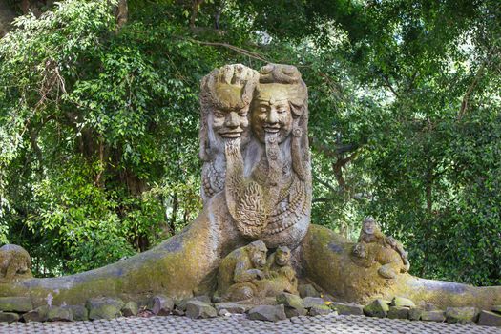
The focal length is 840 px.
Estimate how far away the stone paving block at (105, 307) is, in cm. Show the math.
Edge pixels: (86, 306), (124, 304)
True size ≈ 25.1 cm
Apparent size = √((124 - 86)² + (306 - 304)²) = 38 px
Distance from the camera = focal length × true size / apparent size = 840 × 25.1 / 38 = 554.8 cm
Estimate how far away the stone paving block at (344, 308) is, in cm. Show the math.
Edge pixels: (331, 307), (363, 310)
True size ≈ 21.3 cm
Apparent size = √((363 - 331)² + (310 - 307)²) = 32 px
Distance from the camera = focal length × true size / apparent size = 840 × 21.3 / 32 = 559.1 cm
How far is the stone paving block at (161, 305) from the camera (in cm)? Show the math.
Edge pixels: (149, 305), (174, 305)
True size ≈ 16.6 cm
Apparent size = 174 - 149 = 25 px
Distance from the camera = focal length × true size / apparent size = 840 × 16.6 / 25 = 557.8 cm
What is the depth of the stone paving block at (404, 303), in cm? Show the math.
Edge pixels: (390, 303), (415, 304)
True size ≈ 16.7 cm
Apparent size = √((415 - 390)² + (304 - 303)²) = 25 px
Distance from the camera = focal length × true size / apparent size = 840 × 16.7 / 25 = 561.1 cm
